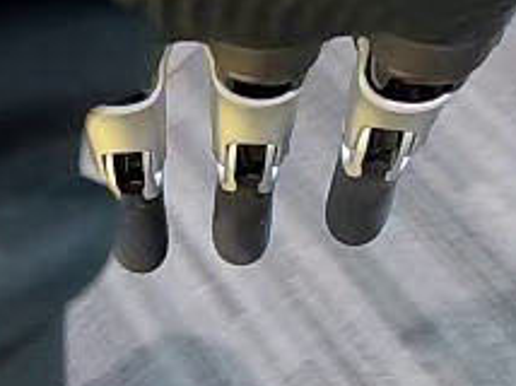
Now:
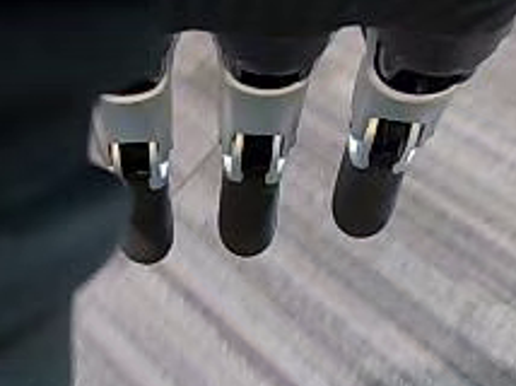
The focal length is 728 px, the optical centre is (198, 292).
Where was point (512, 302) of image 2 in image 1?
[430, 231]
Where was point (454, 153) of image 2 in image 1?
hidden
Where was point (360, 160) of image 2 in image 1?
on the gripper
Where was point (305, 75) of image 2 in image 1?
on the gripper
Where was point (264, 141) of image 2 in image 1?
on the gripper
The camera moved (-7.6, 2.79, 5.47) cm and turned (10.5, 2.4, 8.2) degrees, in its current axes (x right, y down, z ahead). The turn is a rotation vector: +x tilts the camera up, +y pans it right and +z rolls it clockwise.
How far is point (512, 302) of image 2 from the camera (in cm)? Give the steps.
In image 1: (430, 231)
Lens distortion: small
With the camera's turn undone = (430, 231) rotated by (-10.5, -2.4, -8.2) degrees = (395, 334)
Parallax in x = 395 - 512 = -117 px
Pixels from centre = 395 - 198 = 197 px
Depth = (focal length * move right - pixels from centre * move ahead) / parallax = (728 * (-7.6) - 197 * 5.47) / (-117) = (-5532.8 - 1077.59) / (-117) = -6610.39 / (-117) = 56.5 cm
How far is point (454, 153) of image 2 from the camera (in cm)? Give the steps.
In image 1: hidden, so can't triangulate
Estimated depth: about 62.0 cm
